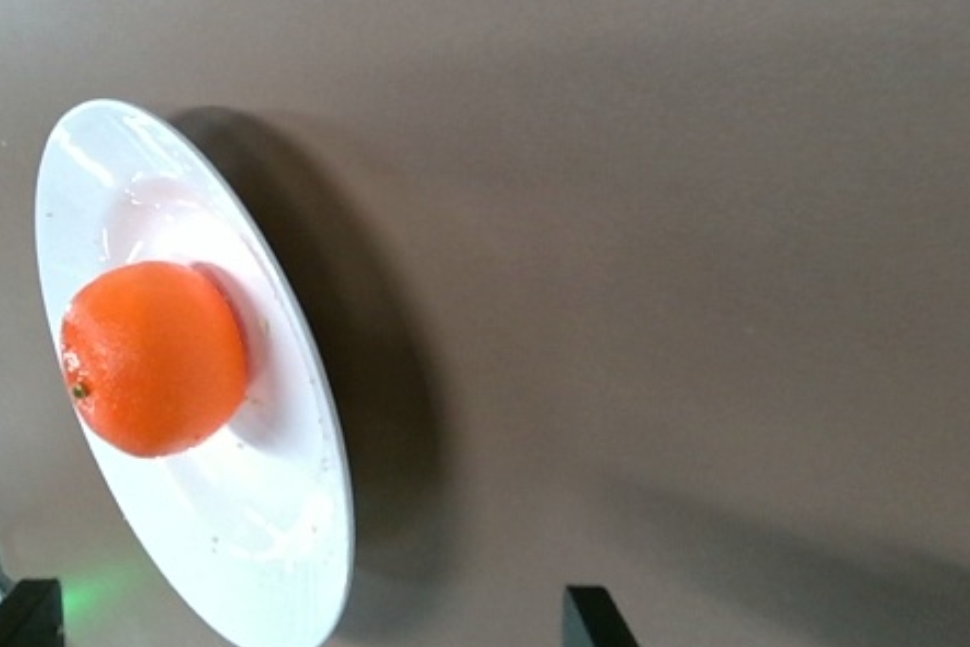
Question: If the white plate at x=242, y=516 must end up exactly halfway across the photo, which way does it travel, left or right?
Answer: right

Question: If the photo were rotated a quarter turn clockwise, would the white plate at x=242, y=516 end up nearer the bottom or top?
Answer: top

